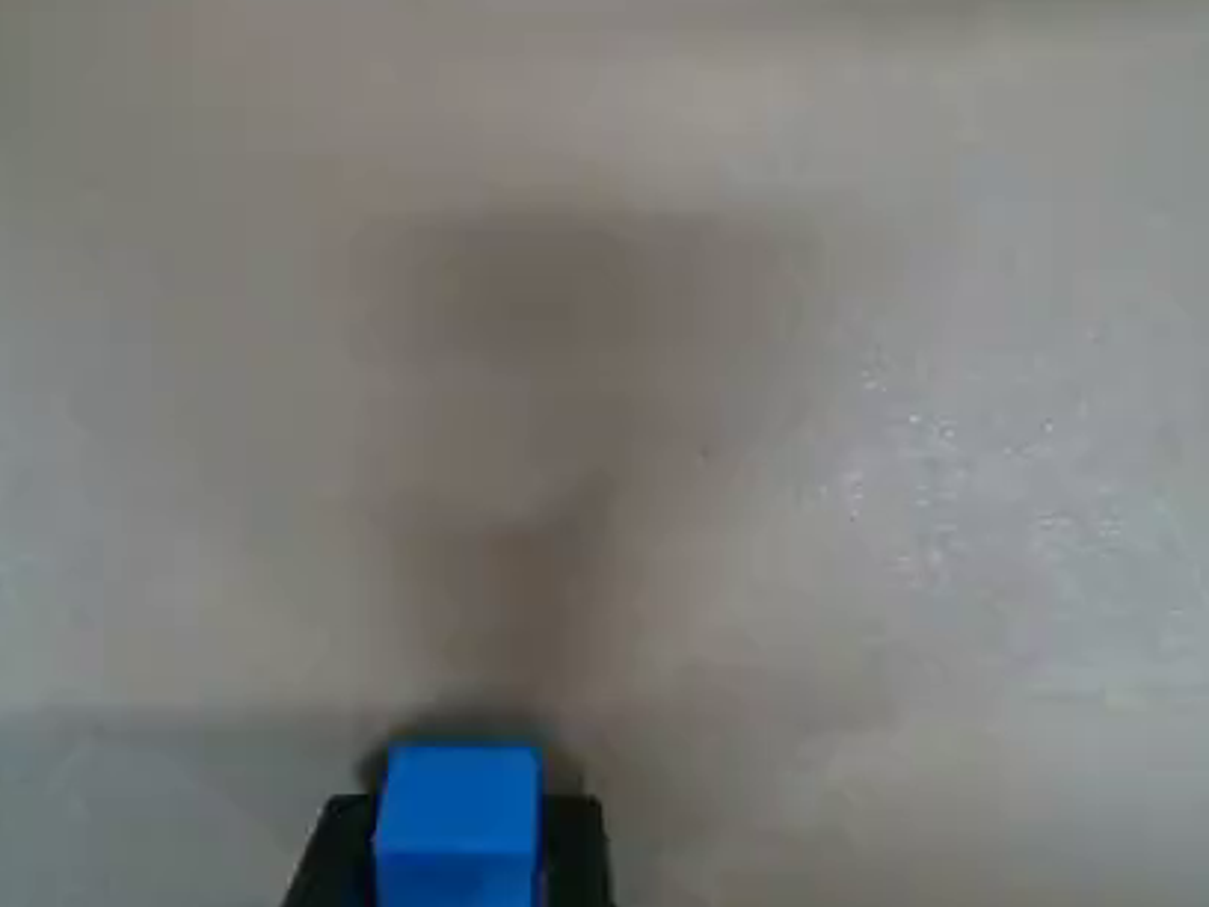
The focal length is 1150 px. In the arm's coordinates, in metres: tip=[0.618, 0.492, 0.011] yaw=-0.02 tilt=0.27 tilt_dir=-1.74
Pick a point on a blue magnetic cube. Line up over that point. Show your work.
Blue magnetic cube: at (460, 813)
Spot straight below the gripper: (471, 845)
Error right in the picture ≈ 0.001 m
Error up in the picture ≈ 0.016 m
Picture right, in the arm's axes = (cos(yaw), sin(yaw)) = (cos(-0.02), sin(-0.02)) = (1.000, -0.020)
Picture up, in the arm's axes = (-sin(yaw), cos(yaw)) = (0.020, 1.000)
Move = error right × picture right + error up × picture up = 0.001 × (1.000, -0.020) + 0.016 × (0.020, 1.000) = (0.001, 0.016) m
New position = tip + move = (0.618, 0.492) + (0.001, 0.016) = (0.619, 0.508) m
Distance to move = √(0.001² + 0.016²) = 0.016 m
Lined up to begin with (within 0.02 m)? 0.016 < 0.02, so yes
